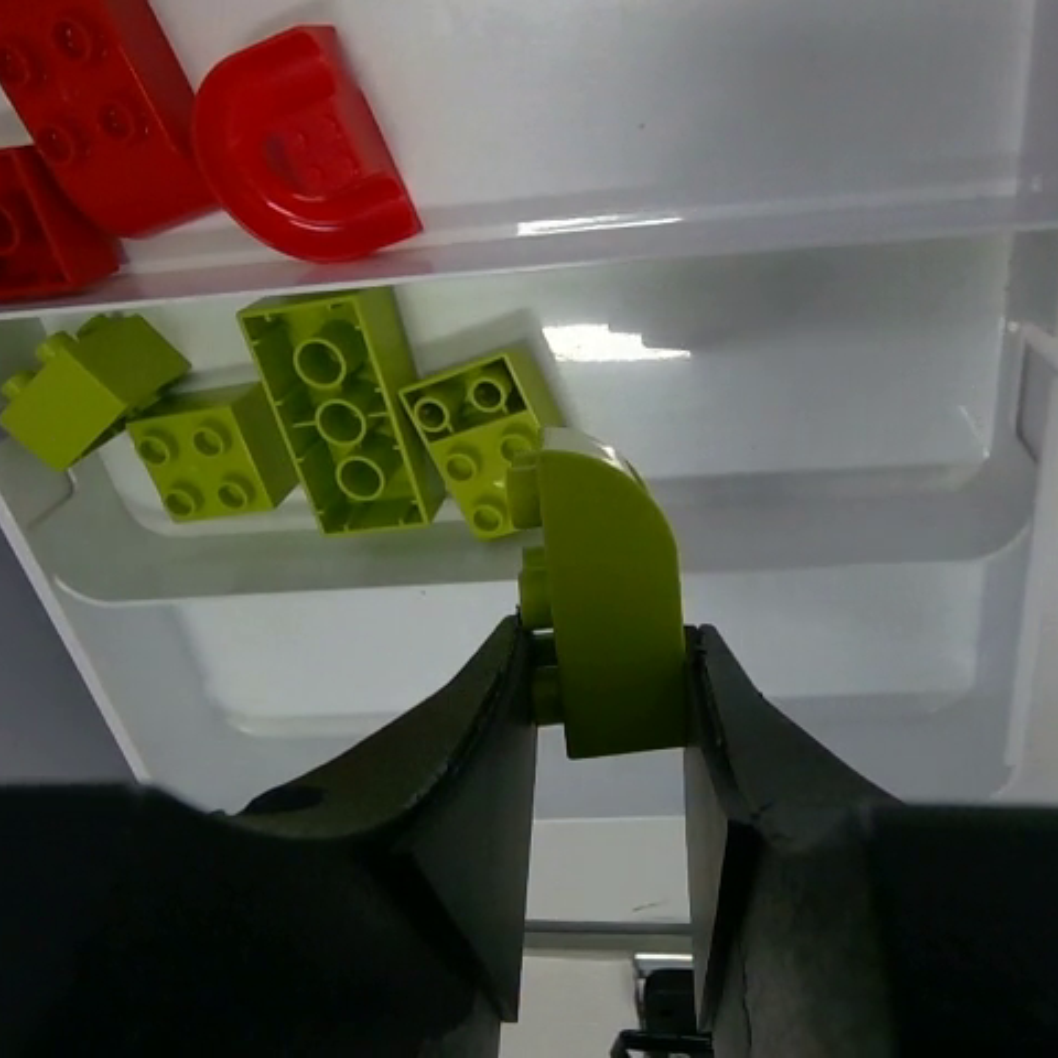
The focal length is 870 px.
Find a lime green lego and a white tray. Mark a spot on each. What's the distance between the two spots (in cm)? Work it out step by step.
Lime green lego: at (109, 373), depth ≈ 21.3 cm
White tray: at (814, 391), depth ≈ 23.2 cm
Gap in the image plane ≈ 17.9 cm
Depth gap = 23.2 − 21.3 = 1.9 cm
Distance = √(gap in the image plane² + depth gap²) = √(17.9² + 1.9²) = 18.0 cm
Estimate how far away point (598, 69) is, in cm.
19.7
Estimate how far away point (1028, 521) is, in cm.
20.8
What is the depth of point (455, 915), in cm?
7.5
